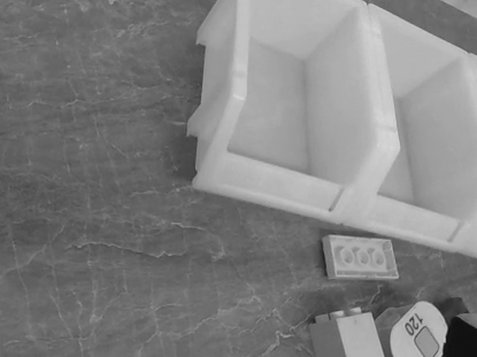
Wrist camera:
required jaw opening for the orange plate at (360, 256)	3 centimetres
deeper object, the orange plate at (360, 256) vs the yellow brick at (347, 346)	the orange plate
